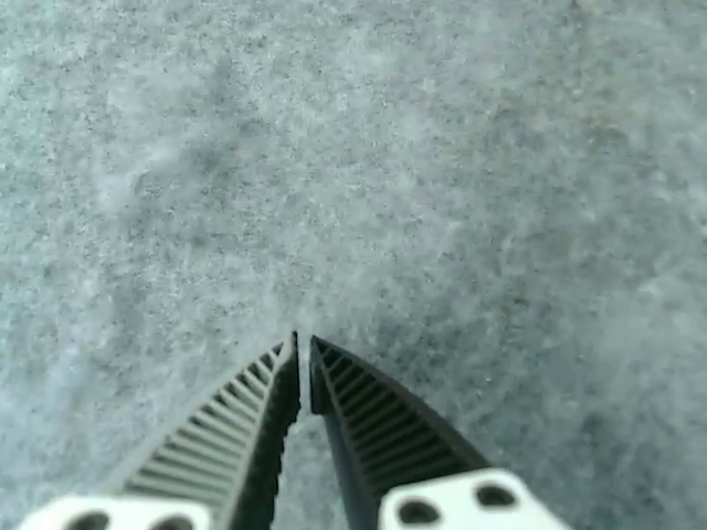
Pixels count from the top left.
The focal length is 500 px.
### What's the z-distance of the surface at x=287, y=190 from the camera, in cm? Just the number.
16.7

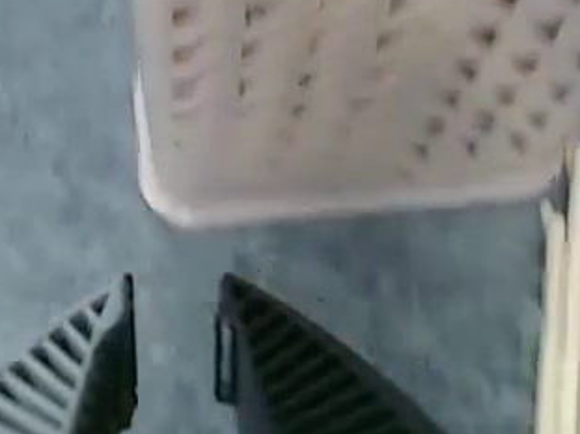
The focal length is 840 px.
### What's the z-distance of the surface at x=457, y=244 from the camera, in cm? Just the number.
28.0

